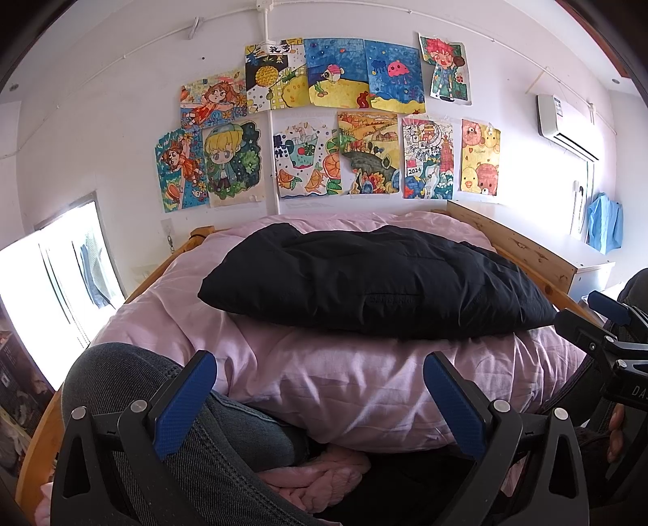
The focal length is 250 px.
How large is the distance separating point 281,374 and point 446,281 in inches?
8.85

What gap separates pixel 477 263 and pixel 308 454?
36.7 cm

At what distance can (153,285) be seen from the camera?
1.604 feet

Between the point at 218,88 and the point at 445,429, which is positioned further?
the point at 218,88

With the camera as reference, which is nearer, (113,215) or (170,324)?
(170,324)

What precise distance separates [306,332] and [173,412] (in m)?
0.25

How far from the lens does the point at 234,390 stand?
0.913 ft

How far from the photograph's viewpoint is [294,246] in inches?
14.05

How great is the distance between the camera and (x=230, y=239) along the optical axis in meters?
0.75

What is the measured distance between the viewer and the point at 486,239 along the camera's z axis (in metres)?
0.68

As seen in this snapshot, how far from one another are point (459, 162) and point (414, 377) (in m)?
1.07

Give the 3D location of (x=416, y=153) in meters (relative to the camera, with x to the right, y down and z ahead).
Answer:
(0.415, -0.551, 0.916)

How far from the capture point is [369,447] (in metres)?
0.27

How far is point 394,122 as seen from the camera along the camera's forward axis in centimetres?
85.2

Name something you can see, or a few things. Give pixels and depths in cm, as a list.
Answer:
- black jacket (377,283): 26.8 cm
- pink duvet (324,376): 27.0 cm

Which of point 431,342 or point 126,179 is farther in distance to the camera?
point 126,179

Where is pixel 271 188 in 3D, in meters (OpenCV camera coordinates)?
(-0.198, -0.385, 0.973)

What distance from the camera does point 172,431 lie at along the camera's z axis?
0.06m
